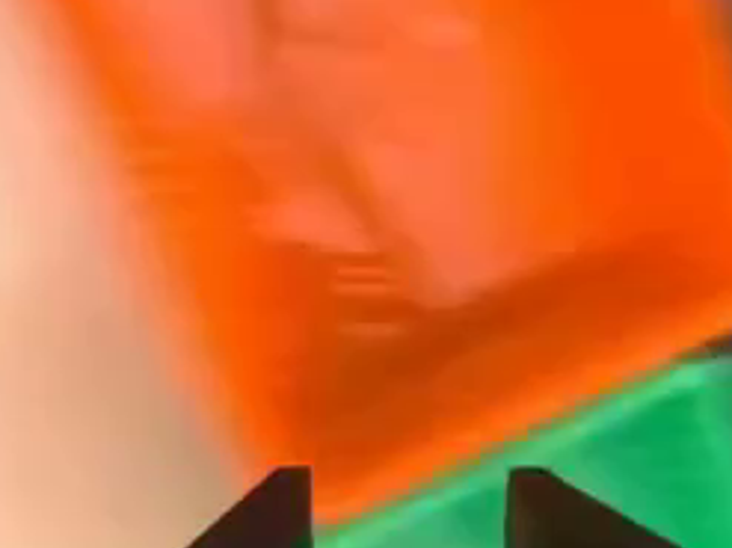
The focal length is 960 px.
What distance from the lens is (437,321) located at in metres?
0.222

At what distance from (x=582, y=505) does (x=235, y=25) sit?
0.161 meters

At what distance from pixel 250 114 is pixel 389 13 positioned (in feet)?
0.132

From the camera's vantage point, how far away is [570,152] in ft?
0.761

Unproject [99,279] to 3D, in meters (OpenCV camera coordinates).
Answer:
(-0.063, 0.002, 0.225)

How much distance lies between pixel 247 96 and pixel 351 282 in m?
0.049

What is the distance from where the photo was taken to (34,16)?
0.718ft

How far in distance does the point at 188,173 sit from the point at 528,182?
0.260 feet

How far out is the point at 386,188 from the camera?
22.6cm

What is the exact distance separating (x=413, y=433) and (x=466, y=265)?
2.09 inches

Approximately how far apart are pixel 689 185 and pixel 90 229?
13.3 centimetres

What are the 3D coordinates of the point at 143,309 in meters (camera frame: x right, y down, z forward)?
(-0.053, 0.009, 0.227)

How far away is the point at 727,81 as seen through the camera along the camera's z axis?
19.5cm

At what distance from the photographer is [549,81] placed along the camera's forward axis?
0.765 ft

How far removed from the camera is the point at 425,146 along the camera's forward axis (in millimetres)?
231

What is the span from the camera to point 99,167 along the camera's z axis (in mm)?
224

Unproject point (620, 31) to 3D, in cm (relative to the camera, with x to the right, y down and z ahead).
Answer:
(5.4, -5.1, 21.0)

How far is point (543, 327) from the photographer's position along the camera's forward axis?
0.203 meters
